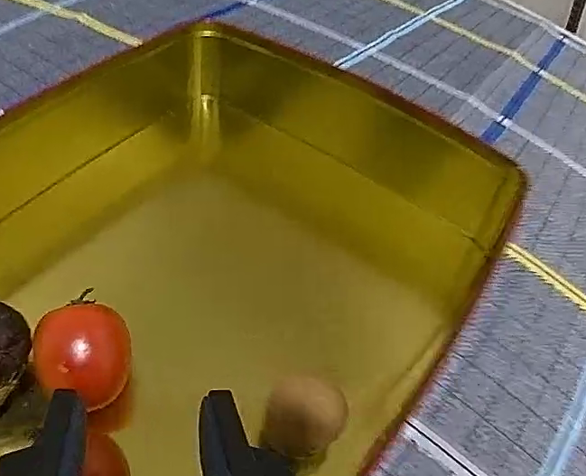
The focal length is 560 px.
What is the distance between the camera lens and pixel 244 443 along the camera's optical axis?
96 mm

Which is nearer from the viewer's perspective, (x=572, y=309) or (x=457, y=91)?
(x=572, y=309)

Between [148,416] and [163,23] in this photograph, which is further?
[163,23]

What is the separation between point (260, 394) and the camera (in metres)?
0.18

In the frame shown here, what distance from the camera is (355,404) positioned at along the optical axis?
7.37 inches

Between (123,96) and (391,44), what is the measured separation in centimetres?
22.0

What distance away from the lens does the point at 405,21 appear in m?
0.42

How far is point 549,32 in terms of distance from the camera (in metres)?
0.47

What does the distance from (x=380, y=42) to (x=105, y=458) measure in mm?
336

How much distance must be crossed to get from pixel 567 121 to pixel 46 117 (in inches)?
13.08

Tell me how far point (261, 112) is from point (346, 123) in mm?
47

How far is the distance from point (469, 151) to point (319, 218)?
0.07 meters

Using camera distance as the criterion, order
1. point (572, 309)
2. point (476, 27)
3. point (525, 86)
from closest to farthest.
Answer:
point (572, 309), point (525, 86), point (476, 27)

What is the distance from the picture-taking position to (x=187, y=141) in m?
0.27

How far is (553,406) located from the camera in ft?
0.65

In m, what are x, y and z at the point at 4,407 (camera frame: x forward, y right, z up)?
(0.157, -0.092, -0.056)

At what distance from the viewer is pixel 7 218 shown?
0.708 ft

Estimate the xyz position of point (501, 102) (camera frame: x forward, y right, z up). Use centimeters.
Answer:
(35.2, 14.6, 9.0)

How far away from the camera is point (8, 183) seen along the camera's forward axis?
207 mm

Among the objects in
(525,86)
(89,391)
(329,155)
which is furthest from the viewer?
(525,86)

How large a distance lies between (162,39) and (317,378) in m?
0.17

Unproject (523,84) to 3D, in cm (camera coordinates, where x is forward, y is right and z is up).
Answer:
(37.7, 17.6, 11.1)
